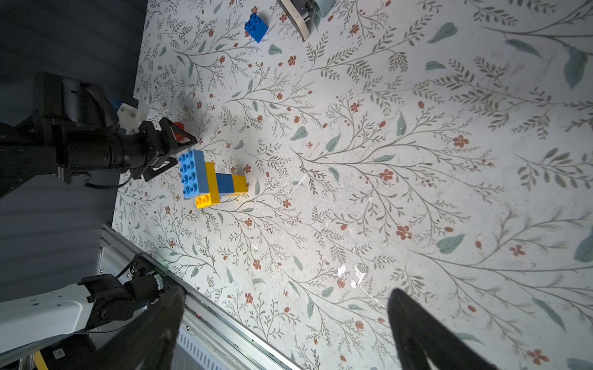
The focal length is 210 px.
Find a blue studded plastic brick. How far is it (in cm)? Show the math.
Location: (192, 163)
Opposite edges: (189, 151), (196, 195)
Span in the image = √((196 − 189)² + (195 − 151)²) = 45 px
Real span ≈ 6.2 cm
Depth = focal length × real span ÷ span in the image = 210 × 6.2 ÷ 45 = 28.9 cm
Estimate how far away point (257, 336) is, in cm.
37.9
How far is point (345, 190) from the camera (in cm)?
31.9
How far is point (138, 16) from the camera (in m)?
0.583
